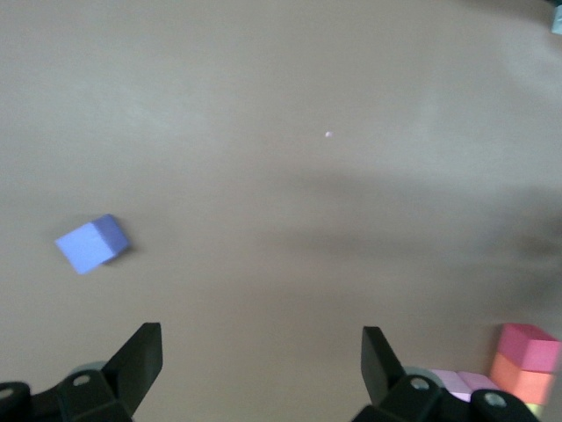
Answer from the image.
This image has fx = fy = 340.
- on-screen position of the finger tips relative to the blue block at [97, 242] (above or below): below
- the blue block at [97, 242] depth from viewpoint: 0.49m
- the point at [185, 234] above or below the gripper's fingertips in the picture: above
